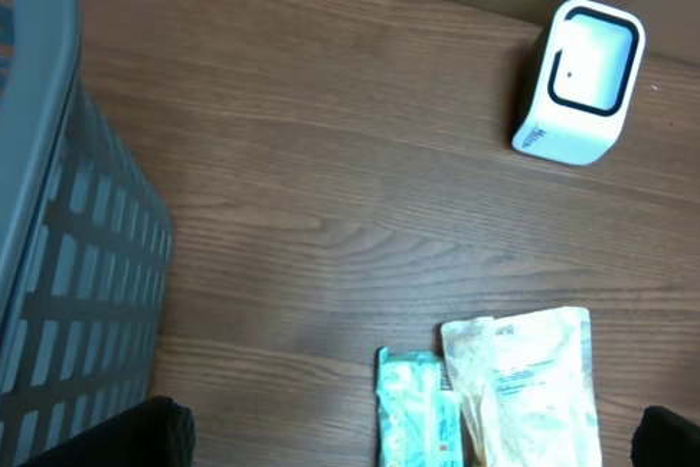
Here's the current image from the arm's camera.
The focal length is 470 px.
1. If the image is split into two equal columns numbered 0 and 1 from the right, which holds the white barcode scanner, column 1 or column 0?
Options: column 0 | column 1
column 0
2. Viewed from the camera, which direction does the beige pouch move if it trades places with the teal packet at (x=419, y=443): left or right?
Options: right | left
left
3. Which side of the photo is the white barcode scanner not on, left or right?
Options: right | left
left
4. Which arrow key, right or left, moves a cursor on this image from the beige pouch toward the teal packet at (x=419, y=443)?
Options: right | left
left
